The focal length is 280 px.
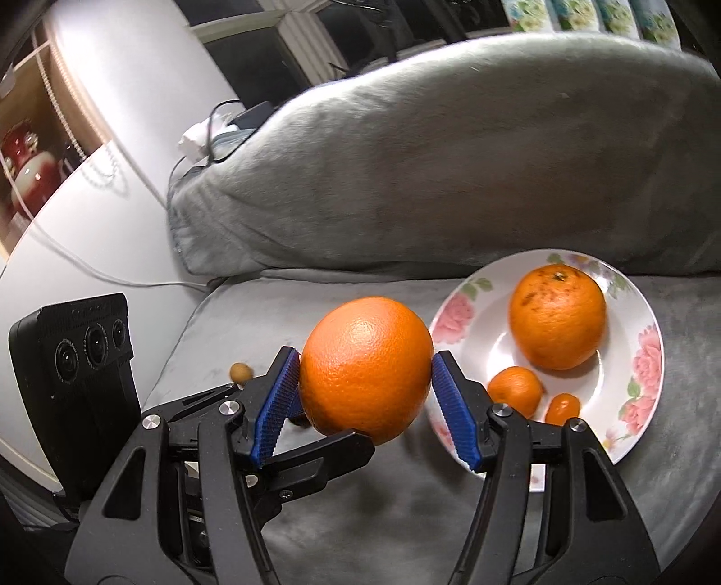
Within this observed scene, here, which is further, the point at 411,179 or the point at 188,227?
the point at 188,227

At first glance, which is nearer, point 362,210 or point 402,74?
point 402,74

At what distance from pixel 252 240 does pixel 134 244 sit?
272mm

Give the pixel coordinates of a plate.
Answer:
(649, 324)

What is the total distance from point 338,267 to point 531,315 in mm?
238

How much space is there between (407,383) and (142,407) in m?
0.539

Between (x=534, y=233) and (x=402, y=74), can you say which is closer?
(x=402, y=74)

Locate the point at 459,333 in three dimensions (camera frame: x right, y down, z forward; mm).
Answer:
(73, 37, 199)

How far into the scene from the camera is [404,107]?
15.2 cm

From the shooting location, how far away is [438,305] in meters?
0.247

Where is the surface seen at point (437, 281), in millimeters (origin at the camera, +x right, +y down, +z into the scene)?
(74, -3, 267)

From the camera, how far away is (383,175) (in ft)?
0.637

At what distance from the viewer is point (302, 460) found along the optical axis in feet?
0.276

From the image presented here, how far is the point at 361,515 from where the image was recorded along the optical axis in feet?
0.486

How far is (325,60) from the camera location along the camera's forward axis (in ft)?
2.416

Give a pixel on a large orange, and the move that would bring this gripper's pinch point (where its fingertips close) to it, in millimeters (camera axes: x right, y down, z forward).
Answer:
(366, 369), offset (1, -3, -25)

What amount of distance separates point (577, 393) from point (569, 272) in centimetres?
8.3

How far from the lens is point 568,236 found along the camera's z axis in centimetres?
17.2

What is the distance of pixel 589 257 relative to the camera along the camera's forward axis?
6.44 inches

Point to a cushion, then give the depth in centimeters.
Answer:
(450, 158), 16.5 centimeters
